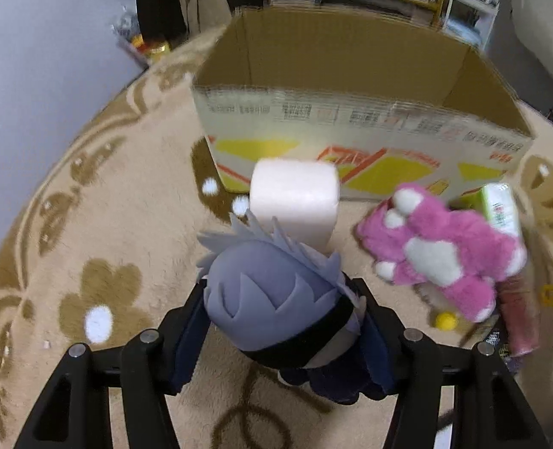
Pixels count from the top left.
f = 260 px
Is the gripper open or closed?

The gripper's fingers are spread apart around the grey-haired plush, so it is open around the toy rather than fully closed.

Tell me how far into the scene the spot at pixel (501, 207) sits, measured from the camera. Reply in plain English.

14.1 centimeters, roughly.

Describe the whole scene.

Two black gripper fingers reach in from the bottom, on either side of a plush toy with grey hair and a black band. Behind it are a white rounded object and an open cardboard box, with a pink and white plush and other small items to the right. Everything rests on a tan cloth with a brown floral pattern.

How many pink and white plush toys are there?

Just one

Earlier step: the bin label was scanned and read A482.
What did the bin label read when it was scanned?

The bin label read A482.

